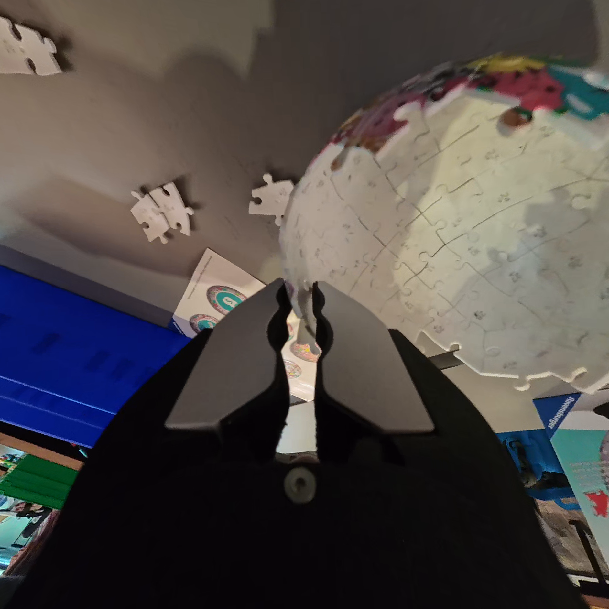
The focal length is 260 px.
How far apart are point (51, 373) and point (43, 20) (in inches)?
9.60

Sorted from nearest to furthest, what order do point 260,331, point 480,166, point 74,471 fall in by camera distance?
point 260,331
point 480,166
point 74,471

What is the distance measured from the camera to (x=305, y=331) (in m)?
0.243

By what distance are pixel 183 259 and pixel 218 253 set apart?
0.036m

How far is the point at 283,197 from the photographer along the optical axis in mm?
169

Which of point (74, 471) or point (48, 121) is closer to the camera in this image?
point (48, 121)

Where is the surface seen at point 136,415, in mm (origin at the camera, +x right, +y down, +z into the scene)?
(-42, 27, 64)

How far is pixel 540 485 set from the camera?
1414 mm

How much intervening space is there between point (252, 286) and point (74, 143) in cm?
15.2

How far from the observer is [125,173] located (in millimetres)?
181

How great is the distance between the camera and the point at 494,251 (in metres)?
0.137

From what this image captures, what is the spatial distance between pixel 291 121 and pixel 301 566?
174mm

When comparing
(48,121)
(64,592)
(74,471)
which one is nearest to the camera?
(64,592)

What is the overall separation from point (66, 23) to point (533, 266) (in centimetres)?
26.0

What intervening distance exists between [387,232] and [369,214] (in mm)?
18

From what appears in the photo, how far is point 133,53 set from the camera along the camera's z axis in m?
0.134

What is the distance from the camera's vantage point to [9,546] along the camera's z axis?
9.251ft

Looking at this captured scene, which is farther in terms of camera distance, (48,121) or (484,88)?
(48,121)

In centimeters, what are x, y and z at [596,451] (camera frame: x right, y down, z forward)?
(24.3, 12.2, 21.9)

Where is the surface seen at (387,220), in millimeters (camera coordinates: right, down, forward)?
(45, -46, 141)

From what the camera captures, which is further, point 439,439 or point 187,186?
point 187,186

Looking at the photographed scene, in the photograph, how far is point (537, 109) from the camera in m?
0.050

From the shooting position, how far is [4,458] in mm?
1203
